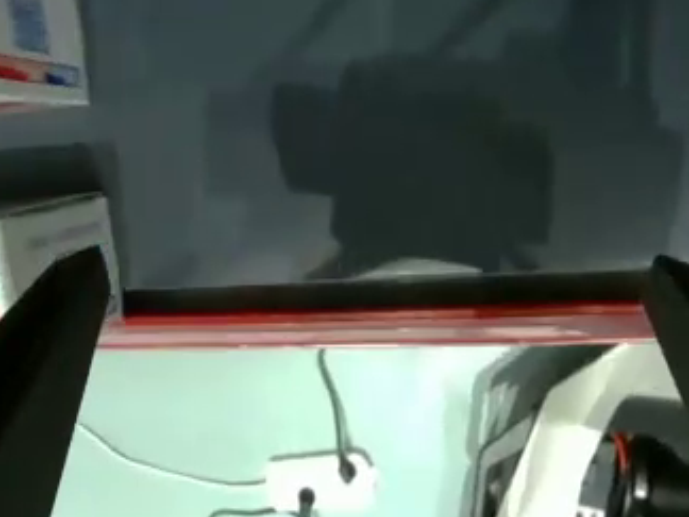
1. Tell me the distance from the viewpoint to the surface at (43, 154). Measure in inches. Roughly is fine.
Estimated at 9 inches.
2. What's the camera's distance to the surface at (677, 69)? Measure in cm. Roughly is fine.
Looks like 18 centimeters.
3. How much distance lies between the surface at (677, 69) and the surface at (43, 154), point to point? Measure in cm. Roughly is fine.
19 centimeters or so.
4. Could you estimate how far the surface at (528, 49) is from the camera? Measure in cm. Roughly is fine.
I'd estimate 19 centimeters.
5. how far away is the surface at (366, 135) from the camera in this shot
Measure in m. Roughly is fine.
Close to 0.20 meters.
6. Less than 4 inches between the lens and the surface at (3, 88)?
No.
